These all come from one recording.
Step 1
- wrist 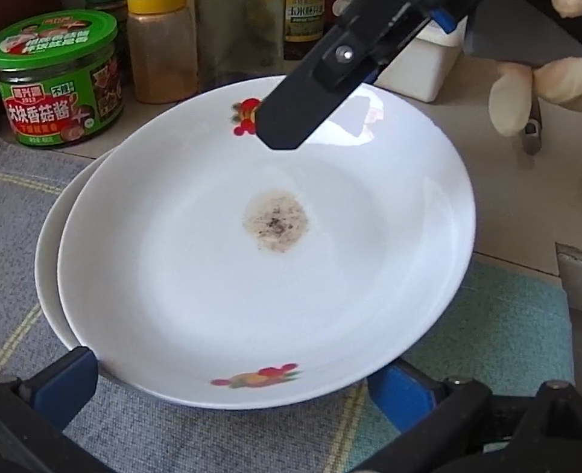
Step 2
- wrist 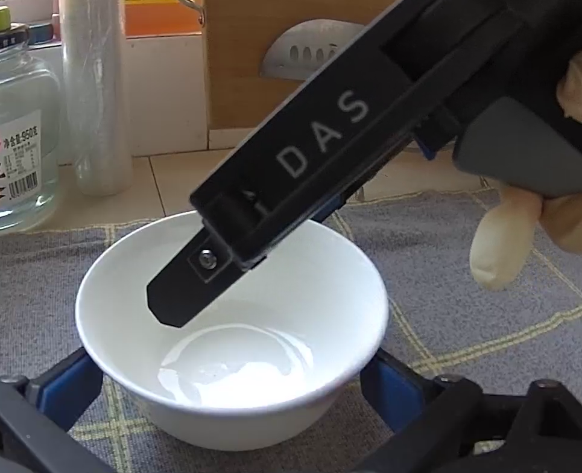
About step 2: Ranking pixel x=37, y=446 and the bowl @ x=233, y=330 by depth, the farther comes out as the bowl @ x=233, y=330.
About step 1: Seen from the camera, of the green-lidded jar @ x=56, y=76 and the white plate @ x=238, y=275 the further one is the green-lidded jar.
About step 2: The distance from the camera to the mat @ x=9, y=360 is 18.1cm.
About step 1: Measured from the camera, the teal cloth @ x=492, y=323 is 20.5cm away.
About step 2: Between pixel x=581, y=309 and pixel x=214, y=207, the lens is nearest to pixel x=214, y=207.
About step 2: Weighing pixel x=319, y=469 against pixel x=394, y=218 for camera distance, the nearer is pixel x=319, y=469.
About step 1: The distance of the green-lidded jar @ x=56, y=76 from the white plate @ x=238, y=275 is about 19.3cm.
